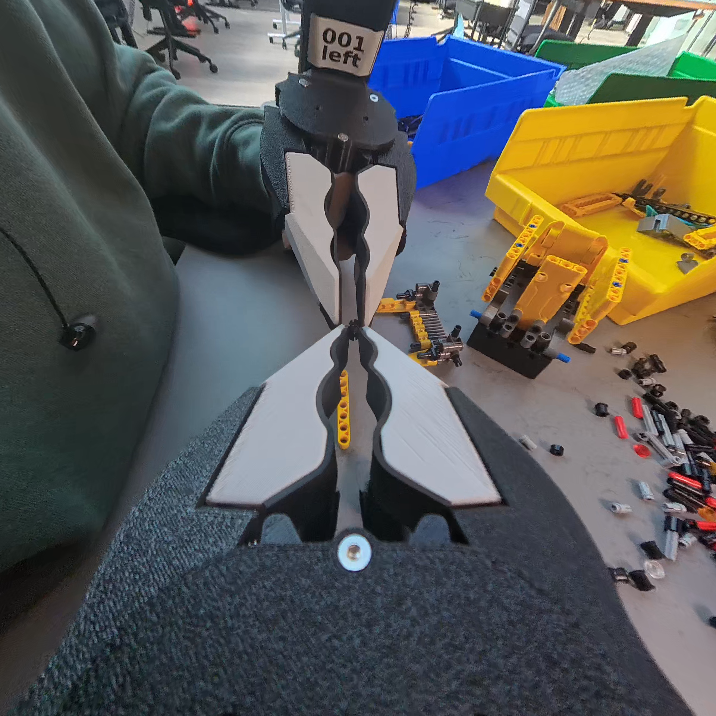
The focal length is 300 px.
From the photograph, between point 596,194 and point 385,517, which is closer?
point 385,517

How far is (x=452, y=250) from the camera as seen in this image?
32.3 cm

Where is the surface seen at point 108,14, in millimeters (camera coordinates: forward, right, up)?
(2159, -1794, 2470)

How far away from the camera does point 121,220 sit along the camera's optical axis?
0.213m

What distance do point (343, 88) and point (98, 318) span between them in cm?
19.9

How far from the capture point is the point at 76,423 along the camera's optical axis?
6.04 inches

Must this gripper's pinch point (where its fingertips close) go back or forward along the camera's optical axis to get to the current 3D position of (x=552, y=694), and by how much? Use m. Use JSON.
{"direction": "back", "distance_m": 0.115}

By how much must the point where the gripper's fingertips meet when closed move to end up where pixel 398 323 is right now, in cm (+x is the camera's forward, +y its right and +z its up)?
(10.5, 3.5, 1.5)

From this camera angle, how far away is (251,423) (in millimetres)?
82

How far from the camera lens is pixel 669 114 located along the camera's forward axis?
0.356 meters

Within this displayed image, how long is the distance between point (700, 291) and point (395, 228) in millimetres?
308

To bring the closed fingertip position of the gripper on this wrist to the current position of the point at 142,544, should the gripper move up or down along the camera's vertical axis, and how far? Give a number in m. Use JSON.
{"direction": "down", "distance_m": 0.049}

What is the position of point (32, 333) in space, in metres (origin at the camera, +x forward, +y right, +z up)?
(0.139, -0.151, 0.011)

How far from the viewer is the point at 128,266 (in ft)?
0.679

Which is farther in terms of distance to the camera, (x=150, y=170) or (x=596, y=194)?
(x=596, y=194)

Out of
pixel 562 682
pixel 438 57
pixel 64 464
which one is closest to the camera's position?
pixel 562 682

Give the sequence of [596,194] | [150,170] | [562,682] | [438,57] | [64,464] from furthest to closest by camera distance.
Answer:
[438,57] → [596,194] → [150,170] → [64,464] → [562,682]

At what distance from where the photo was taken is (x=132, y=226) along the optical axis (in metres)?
0.220

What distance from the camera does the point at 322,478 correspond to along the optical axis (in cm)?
6.9

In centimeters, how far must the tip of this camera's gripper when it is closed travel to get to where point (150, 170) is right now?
28.4

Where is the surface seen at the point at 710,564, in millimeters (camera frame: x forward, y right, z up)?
(166, 194, -114)

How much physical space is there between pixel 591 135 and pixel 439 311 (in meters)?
0.285

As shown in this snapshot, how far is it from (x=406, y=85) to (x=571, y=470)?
60.7 centimetres

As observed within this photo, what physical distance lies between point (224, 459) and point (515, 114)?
0.558 m

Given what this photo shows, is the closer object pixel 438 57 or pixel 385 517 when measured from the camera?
pixel 385 517

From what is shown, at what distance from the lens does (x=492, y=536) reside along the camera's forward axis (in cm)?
5.8
